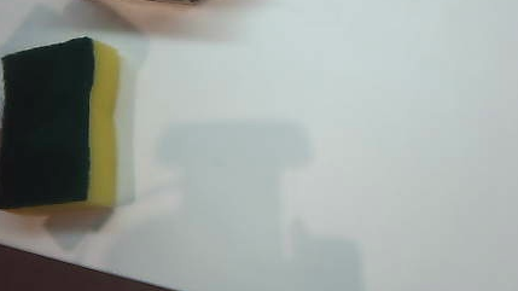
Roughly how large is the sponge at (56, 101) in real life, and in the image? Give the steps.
Physical size ≈ 10.4 cm
Edges: (54, 208), (58, 43)
Size in the image = √((58 − 54)² + (208 − 43)²) = 165 px
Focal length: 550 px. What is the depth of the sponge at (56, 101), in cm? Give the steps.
Depth = focal length × physical size ÷ size in the image = 550 × 10.4 ÷ 165 = 34.7 cm
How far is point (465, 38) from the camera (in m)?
0.290
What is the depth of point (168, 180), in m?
0.336
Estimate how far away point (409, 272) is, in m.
0.276
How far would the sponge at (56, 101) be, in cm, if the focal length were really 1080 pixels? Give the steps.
Depth = focal length × physical size ÷ size in the image = 1080 × 10.4 ÷ 165 = 68.1 cm
